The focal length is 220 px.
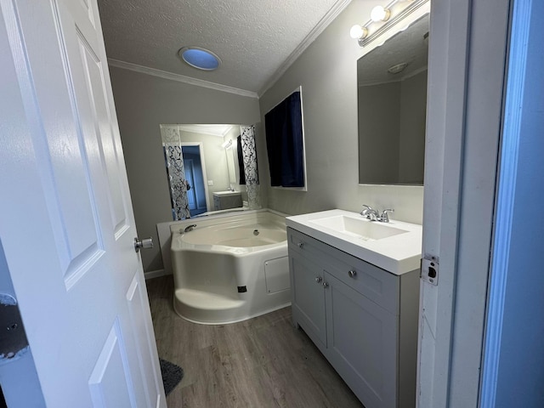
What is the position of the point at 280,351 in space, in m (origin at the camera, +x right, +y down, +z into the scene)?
(0.06, 1.01, 1.51)

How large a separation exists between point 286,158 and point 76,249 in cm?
218

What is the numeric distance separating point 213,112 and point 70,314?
2.93 meters

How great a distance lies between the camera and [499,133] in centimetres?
36

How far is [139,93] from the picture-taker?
8.46ft

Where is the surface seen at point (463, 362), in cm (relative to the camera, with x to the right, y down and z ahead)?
(40, 33, 46)

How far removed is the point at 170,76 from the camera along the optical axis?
2.66 m

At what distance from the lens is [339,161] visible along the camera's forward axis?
1753 mm

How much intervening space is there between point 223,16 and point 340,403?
2.62 metres

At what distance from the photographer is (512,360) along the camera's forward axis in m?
0.45

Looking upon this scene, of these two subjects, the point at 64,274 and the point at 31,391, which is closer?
the point at 31,391

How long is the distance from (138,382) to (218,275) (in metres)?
1.30

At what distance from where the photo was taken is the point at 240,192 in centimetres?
338

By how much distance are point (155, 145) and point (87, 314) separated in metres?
2.68

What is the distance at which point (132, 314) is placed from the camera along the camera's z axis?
745mm

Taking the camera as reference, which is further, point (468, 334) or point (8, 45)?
point (468, 334)

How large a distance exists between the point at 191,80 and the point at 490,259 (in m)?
3.19

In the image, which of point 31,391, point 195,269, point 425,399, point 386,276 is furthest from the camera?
point 195,269

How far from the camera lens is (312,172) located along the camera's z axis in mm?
2115

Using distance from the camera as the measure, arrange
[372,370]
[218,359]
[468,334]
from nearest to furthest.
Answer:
[468,334]
[372,370]
[218,359]

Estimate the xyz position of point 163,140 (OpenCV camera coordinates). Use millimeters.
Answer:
(-1353, -791, 2740)

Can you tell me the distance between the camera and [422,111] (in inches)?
45.3

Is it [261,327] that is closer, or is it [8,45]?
[8,45]
